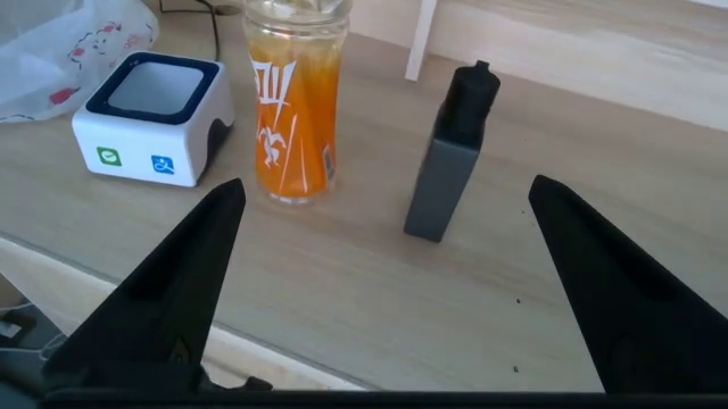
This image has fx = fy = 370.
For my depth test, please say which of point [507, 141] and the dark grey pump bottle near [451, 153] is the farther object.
Point [507, 141], by depth.

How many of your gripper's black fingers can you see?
You can see two black gripper fingers.

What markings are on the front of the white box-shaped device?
It has a green square icon and a blue square icon on its front.

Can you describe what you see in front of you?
Between your black gripper fingers is a light wooden surface with a dark grey bottle, a container of orange drink, a white box-shaped device and a white plastic bag on it.

